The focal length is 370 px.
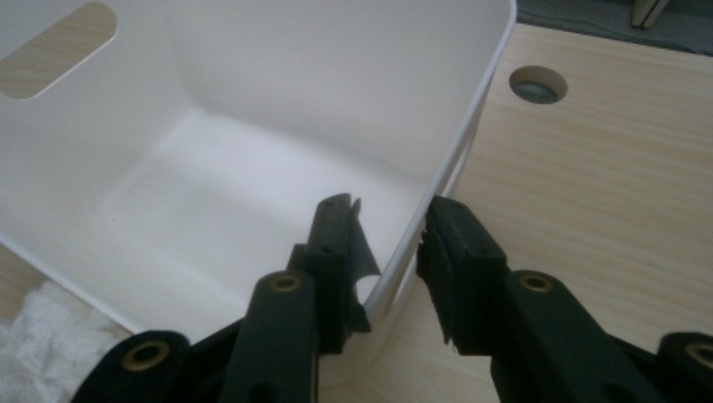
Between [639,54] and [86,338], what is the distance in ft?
1.597

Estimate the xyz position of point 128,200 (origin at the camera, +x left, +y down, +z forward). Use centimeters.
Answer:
(17.1, 0.0, 27.4)

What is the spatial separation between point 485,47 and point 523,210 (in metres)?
0.122

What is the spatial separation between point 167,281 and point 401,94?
19.6cm

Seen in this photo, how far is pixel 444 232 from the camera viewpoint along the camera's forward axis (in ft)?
0.279

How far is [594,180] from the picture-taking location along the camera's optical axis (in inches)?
10.45

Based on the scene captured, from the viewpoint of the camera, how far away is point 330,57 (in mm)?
240

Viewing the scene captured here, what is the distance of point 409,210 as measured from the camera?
257 mm

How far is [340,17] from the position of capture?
8.62 inches

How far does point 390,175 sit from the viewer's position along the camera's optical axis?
0.884ft

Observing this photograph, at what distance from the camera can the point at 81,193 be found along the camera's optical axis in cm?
26.1

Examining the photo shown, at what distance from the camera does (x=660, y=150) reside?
274 millimetres

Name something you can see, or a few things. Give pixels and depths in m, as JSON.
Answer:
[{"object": "bin", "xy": [253, 83], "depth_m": 0.280}, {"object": "cloth", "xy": [32, 334], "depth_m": 0.232}]

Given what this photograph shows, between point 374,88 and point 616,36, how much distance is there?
1.252 meters

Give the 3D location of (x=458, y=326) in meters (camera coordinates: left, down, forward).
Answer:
(-0.021, 0.026, 0.076)

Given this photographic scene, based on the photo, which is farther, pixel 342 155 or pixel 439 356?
pixel 342 155

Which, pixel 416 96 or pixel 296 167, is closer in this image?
pixel 416 96

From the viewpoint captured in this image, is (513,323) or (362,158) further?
(362,158)
